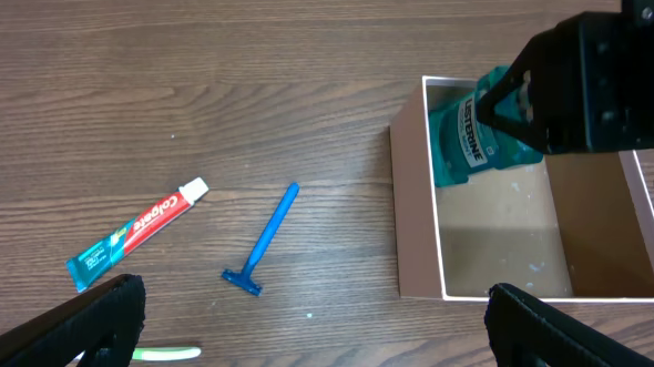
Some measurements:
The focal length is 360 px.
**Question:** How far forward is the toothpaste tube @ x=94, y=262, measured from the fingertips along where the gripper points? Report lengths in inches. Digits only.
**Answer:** 7.5

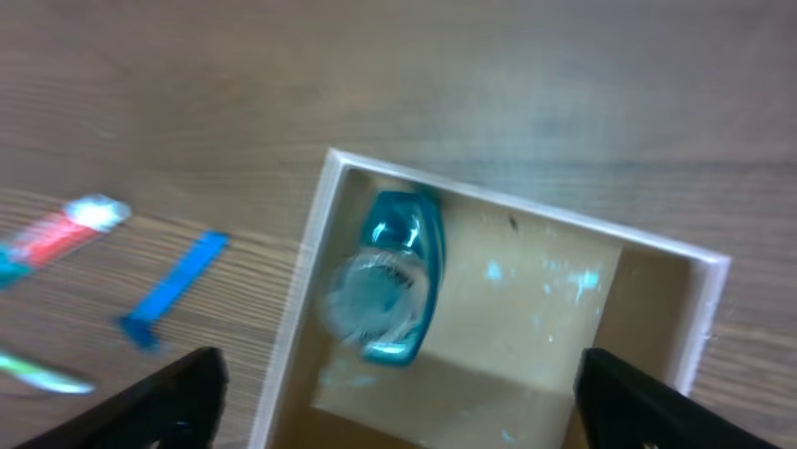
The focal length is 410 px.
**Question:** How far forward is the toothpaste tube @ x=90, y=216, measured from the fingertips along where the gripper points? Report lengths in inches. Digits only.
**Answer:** 8.5

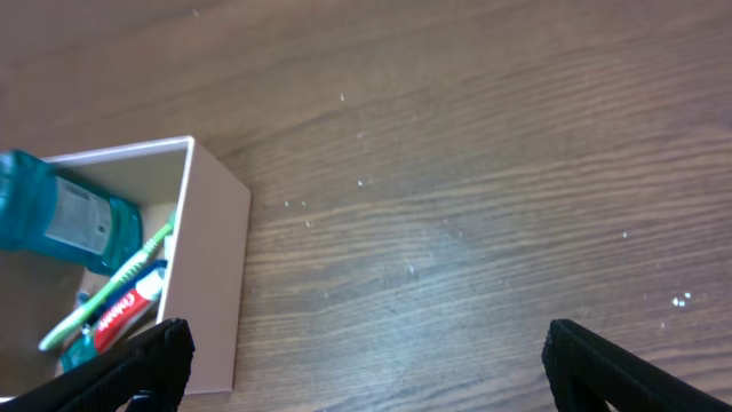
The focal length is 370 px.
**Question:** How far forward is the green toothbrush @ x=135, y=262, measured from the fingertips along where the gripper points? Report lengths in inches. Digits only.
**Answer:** 9.0

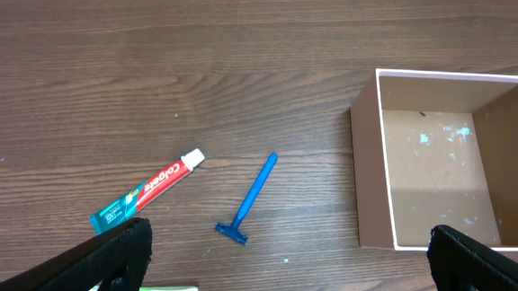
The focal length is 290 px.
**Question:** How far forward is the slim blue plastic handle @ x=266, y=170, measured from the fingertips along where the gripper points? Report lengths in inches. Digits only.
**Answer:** 9.2

